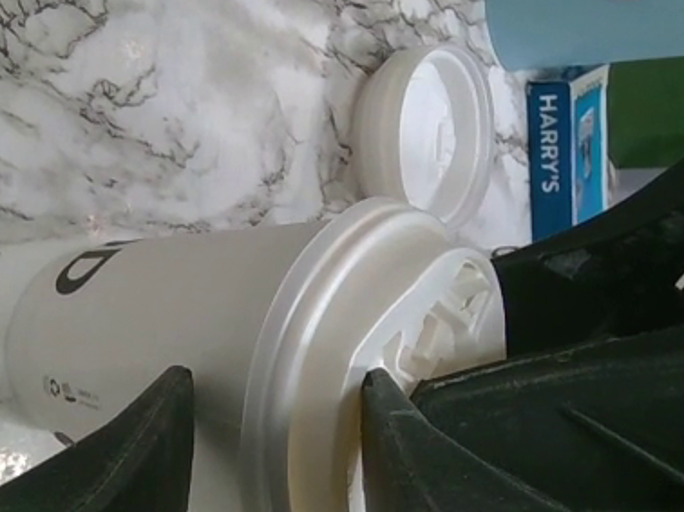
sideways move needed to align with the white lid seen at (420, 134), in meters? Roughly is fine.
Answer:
Right by 0.06 meters
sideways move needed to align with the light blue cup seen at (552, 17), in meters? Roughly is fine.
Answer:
Right by 0.16 meters
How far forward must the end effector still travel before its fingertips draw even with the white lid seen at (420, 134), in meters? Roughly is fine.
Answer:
Roughly 0.20 meters
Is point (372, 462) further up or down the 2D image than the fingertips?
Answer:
Down
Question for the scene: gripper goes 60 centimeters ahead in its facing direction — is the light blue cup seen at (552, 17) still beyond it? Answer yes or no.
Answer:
No
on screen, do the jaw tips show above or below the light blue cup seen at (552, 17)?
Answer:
Below
